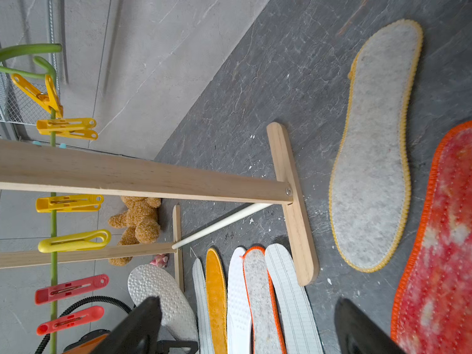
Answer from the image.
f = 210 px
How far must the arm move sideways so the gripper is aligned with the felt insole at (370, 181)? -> 12.1 centimeters to the right
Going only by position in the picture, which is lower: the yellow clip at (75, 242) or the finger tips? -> the finger tips
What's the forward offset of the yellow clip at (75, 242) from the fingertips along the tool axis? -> 8.9 centimeters
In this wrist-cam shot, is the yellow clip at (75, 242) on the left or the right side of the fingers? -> left
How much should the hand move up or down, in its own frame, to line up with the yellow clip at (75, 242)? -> 4.2 centimeters down
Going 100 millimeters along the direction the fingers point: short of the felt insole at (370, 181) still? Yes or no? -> yes
